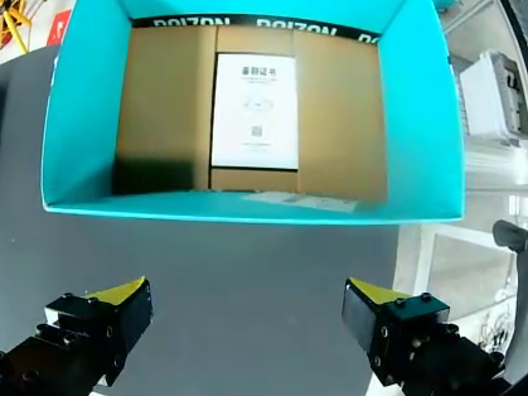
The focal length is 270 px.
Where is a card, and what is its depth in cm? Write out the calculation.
Location: (255, 112)
Edge pixels: (214, 109), (298, 113)
Size in the image = √((298 - 214)² + (113 - 109)²) = 84 px
Physical size ≈ 11.4 cm
Distance from the camera = focal length · physical size / size in the image = 270 · 11.4 / 84 = 36.6 cm
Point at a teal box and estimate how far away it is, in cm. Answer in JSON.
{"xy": [86, 81], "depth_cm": 24.6}
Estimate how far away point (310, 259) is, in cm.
35.2
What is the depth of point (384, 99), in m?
0.34
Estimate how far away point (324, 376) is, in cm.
35.6
